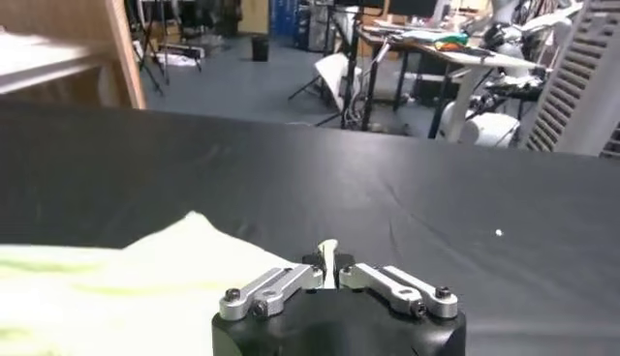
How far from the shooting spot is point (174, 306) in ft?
0.67

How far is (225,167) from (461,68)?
123.7cm

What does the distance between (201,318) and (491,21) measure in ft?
9.12

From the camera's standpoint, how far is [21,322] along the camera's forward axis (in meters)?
0.19

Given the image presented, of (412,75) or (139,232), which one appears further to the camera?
(412,75)

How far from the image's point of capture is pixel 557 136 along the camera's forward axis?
98.0 centimetres

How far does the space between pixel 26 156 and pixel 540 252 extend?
1.781 feet

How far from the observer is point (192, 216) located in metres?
0.29

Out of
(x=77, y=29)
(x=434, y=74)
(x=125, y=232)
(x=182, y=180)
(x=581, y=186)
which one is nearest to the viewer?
(x=125, y=232)

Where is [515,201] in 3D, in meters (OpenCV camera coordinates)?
(0.228, 0.020, 0.353)

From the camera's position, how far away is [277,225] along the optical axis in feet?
0.95

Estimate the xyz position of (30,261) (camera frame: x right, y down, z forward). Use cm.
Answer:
(-20.0, 5.6, 22.5)

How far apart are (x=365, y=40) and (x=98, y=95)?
5.050 ft

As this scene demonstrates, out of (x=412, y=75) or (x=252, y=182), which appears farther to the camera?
(x=412, y=75)

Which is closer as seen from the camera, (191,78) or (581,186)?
(581,186)

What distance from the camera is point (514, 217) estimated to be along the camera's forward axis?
32.9 centimetres

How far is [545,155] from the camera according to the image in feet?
1.54

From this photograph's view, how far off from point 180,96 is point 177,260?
10.734 ft

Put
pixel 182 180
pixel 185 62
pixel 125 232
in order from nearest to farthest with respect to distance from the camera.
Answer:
1. pixel 125 232
2. pixel 182 180
3. pixel 185 62

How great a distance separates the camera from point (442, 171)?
1.315 feet

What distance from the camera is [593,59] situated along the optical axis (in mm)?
873

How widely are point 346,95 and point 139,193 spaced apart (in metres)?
1.99

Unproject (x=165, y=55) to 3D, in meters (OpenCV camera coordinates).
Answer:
(-1.849, -1.618, 4.001)
